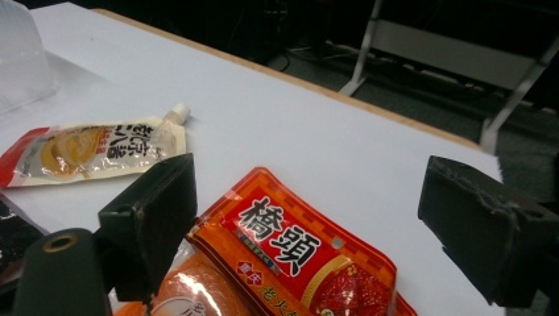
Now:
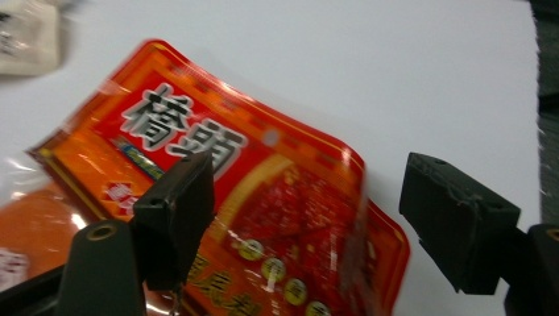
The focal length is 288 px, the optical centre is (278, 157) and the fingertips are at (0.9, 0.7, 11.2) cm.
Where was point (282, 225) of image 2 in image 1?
[347, 302]
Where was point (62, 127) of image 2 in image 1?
[201, 218]
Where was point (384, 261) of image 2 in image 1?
out of view
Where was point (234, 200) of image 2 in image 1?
[315, 282]
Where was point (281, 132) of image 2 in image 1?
[343, 241]
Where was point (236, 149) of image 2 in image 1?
[315, 248]
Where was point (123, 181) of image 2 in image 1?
[246, 261]
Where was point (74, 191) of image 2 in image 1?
[222, 265]
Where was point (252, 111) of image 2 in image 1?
[323, 224]
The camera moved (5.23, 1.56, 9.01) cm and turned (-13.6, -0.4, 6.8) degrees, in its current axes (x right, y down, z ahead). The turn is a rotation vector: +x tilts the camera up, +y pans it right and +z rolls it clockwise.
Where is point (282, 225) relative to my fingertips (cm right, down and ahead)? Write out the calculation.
In image 1: (347, 302)
Lens distortion: small
Corrected for the turn = (347, 302) rotated by (13.6, 0.4, -6.8) degrees = (355, 216)
Parallax in x = 355 - 282 = 73 px
Pixels from centre = 355 - 278 = 77 px
Depth = (focal length * move right - pixels from centre * move ahead) / parallax = (288 * 5.23 - 77 * 9.01) / 73 = (1506.24 - 693.77) / 73 = 812.47 / 73 = 11.1 cm
Right of the camera = (x - centre x) * depth / focal length = (282 - 278) * 11.1 / 288 = 0.2 cm
Down from the camera = (y - centre y) * depth / focal length = (225 - 157) * 11.1 / 288 = 2.6 cm
Offset = (right, down, depth) - fingertips = (0.2, 2.6, 11.1) - (0.9, 0.7, 11.2) = (-0.7, 1.9, -0.1) cm
Is that point where the fingertips would close? no
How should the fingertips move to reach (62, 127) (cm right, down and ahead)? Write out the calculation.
In image 1: (201, 218)
Lens distortion: small
Corrected for the turn = (201, 218) rotated by (13.6, 0.4, -6.8) degrees = (209, 157)
Parallax in x = 209 - 62 = 147 px
Pixels from centre = 209 - 278 = -69 px
Depth = (focal length * move right - pixels from centre * move ahead) / parallax = (288 * 5.23 - (-69) * 9.01) / 147 = (1506.24 - (-621.69)) / 147 = 2127.93 / 147 = 14.5 cm
Right of the camera ≈ -11.0 cm
Down from the camera ≈ -1.6 cm
Offset = (right, down, depth) - fingertips = (-11.0, -1.6, 14.5) - (0.9, 0.7, 11.2) = (-11.9, -2.3, 3.3) cm
Is that point where the fingertips would close? no
